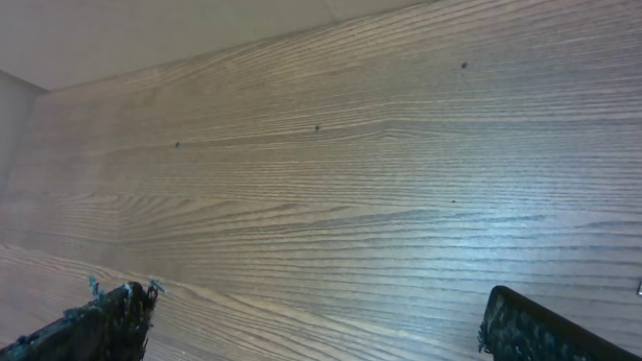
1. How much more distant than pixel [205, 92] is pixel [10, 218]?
21.6 cm
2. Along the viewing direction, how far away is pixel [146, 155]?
59.5 cm
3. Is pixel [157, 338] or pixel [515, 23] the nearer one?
pixel [515, 23]
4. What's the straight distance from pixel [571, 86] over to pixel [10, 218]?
107.3 cm
